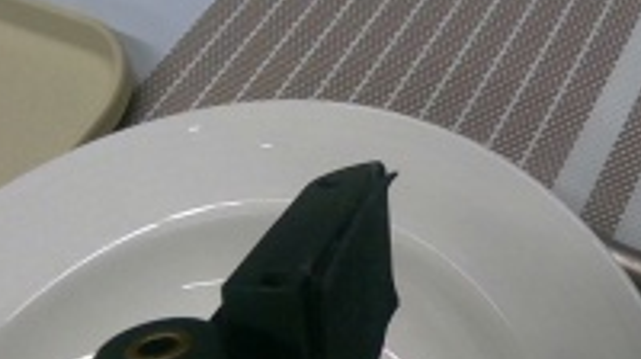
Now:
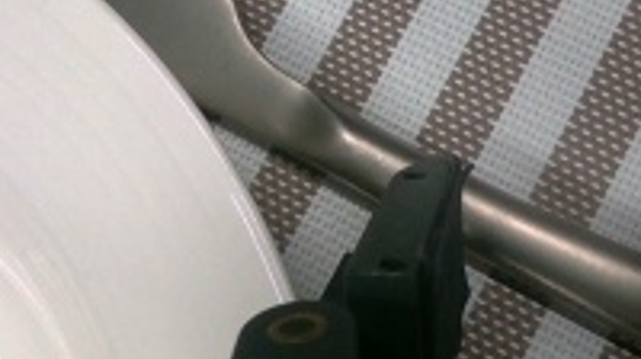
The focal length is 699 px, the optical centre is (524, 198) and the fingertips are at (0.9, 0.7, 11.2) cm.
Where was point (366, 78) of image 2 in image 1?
[612, 222]
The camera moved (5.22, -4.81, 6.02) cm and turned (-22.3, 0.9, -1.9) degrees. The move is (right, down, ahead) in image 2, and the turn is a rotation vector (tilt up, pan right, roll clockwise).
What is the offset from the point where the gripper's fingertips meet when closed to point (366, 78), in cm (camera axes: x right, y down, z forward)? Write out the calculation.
In image 1: (612, 222)
Lens distortion: small
Without the rotation = (612, 222) rotated by (22.3, -0.9, 1.9) degrees = (610, -58)
Shift in x = 610 − 366 = 244 px
Pixels from centre = 610 − 524 = 86 px
Depth = (focal length × move right − pixels from centre × move ahead) / shift = (699 × 5.22 − 86 × 6.02) / 244 = (3648.78 − 517.72) / 244 = 3131.06 / 244 = 12.8 cm
Right of the camera = (x − centre x) × depth / focal length = (366 − 524) × 12.8 / 699 = -2.9 cm
Down from the camera = (y − centre y) × depth / focal length = (78 − 198) × 12.8 / 699 = -2.2 cm
From the fingertips = (right, down, depth) − fingertips = (-2.9, -2.2, 12.8) − (0.9, 0.7, 11.2) = (-3.8, -2.9, 1.6) cm
Would the fingertips close on that exact spot? no
